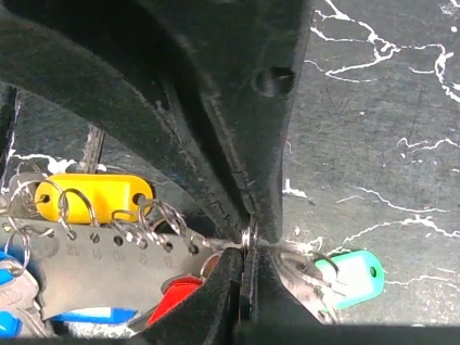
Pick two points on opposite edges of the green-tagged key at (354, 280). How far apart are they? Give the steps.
Actual span ≈ 2.3 cm
Endpoints: (344, 254), (362, 301)
Span in the image = √((362 - 344)² + (301 - 254)²) = 50 px
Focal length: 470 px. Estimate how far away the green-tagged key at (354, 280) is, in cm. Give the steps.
Depth = focal length · actual span / span in the image = 470 · 2.3 / 50 = 21.6 cm
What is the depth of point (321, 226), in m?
0.227
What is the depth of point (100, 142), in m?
0.220
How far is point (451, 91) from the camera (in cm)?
24.2
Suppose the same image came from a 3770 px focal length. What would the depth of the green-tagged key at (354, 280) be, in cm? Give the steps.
Depth = focal length · actual span / span in the image = 3770 · 2.3 / 50 = 173.4 cm
